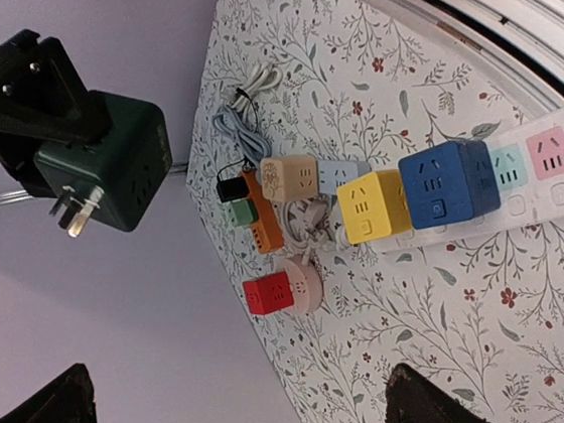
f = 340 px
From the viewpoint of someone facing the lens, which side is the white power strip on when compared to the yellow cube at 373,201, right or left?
left

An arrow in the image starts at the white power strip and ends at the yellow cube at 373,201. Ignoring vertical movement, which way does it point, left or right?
left

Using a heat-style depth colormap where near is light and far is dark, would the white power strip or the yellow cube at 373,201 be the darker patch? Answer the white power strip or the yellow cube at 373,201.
the yellow cube

